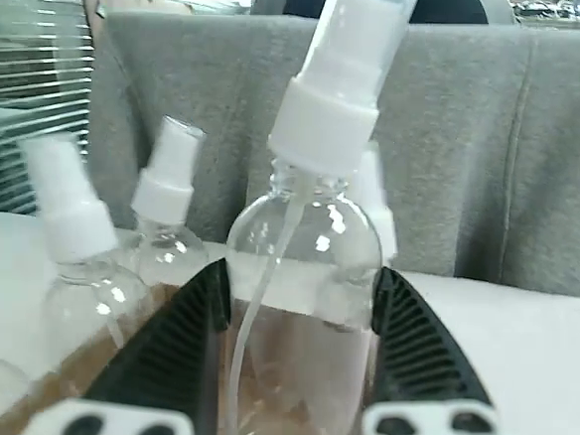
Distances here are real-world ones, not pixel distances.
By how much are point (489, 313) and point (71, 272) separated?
0.941 feet

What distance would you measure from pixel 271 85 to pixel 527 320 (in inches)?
10.02

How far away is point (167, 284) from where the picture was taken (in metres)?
0.195

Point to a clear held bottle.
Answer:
(308,241)

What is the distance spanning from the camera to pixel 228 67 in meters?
0.341

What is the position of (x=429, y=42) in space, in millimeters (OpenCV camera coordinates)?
(91, -114, 291)

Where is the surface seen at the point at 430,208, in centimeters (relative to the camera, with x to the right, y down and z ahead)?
(10.5, -0.7, 33.0)

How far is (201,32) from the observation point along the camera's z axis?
34.3 cm

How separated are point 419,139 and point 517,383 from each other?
0.554ft

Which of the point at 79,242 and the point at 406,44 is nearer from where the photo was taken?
the point at 79,242

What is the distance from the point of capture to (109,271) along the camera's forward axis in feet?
0.530

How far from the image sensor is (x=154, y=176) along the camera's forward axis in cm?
17.8

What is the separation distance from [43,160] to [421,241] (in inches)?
10.69

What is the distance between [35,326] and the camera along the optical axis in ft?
1.047

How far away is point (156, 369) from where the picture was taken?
91mm

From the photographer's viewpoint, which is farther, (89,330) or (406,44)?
(406,44)

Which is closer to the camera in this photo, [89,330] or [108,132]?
[89,330]

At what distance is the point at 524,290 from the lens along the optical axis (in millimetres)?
358
